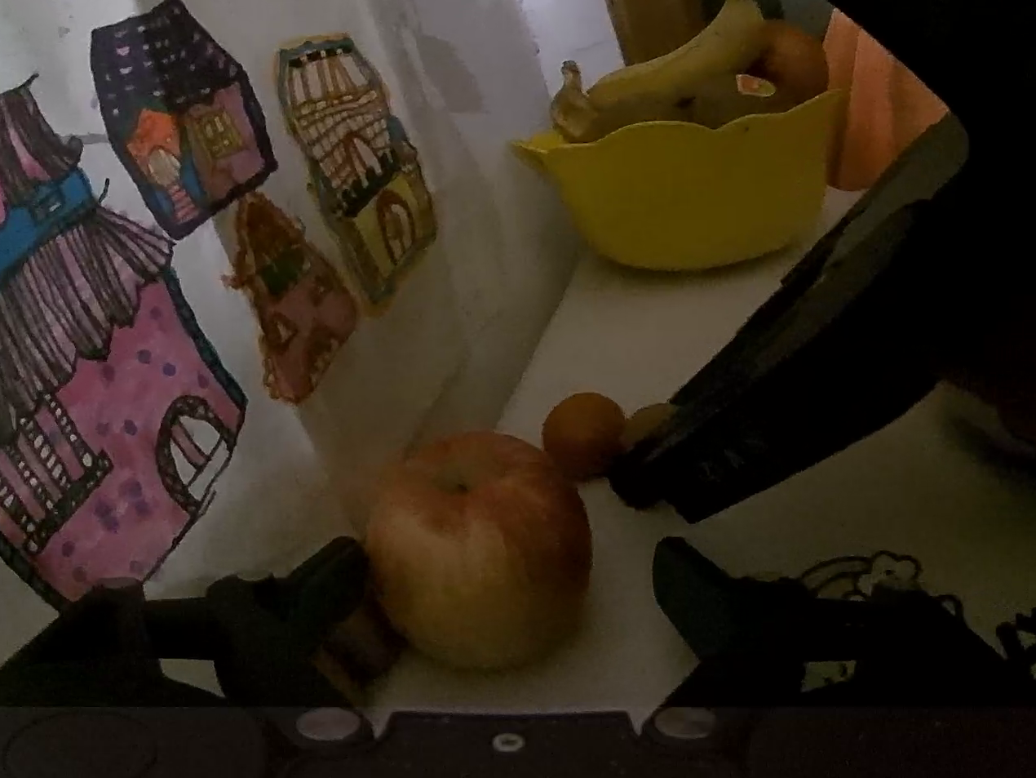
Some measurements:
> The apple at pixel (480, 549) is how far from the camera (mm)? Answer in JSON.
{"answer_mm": 141}
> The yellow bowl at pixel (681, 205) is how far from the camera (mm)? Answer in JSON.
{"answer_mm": 314}
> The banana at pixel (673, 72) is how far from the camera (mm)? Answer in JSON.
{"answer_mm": 324}
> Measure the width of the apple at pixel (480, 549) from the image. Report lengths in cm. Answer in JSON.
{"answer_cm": 5.8}
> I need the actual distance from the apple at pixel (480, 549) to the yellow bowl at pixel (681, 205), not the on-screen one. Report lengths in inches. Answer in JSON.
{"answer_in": 9.7}
